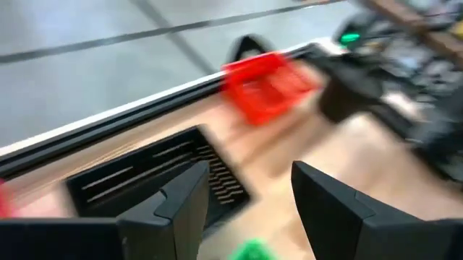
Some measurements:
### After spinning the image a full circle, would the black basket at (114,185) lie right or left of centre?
left

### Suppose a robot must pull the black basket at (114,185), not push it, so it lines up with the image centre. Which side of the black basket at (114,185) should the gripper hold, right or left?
right

